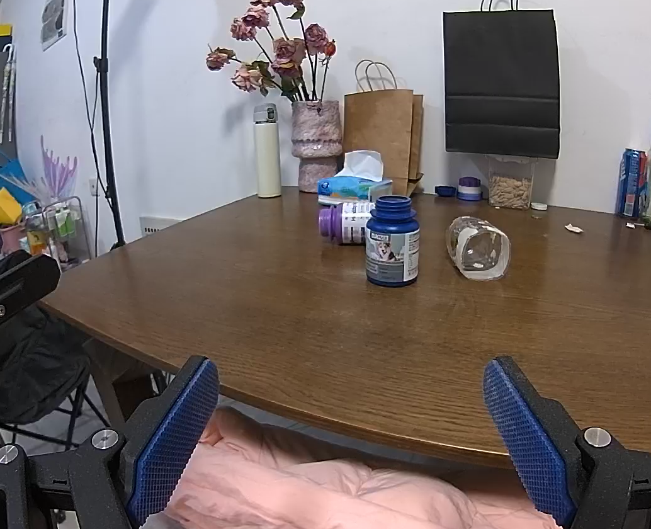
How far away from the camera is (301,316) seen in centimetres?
39.3

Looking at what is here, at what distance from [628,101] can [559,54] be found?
203 mm

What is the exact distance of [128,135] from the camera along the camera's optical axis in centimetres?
140.5

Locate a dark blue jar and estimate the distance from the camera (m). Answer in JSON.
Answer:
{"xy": [392, 250], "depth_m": 0.427}

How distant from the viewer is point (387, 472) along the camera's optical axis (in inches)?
11.37

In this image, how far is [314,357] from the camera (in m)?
0.325

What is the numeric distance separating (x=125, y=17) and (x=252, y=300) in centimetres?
151.2

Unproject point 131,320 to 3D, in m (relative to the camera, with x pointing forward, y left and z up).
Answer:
(0.390, 0.217, -0.063)

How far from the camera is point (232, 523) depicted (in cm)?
25.1

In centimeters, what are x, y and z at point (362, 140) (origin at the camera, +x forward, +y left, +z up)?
(91.9, -8.9, 30.6)

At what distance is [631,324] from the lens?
1.027 feet

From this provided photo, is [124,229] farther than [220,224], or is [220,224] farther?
[124,229]

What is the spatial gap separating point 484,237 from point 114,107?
1595 millimetres

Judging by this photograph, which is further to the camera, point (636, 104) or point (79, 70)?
point (79, 70)

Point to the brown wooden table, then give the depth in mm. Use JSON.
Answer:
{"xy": [546, 329], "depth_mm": 331}

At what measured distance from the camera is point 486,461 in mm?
209

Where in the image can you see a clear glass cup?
(478,248)

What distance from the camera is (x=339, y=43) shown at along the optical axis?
91.1cm

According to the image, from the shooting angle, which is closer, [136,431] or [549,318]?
[136,431]

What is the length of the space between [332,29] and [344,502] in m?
1.038
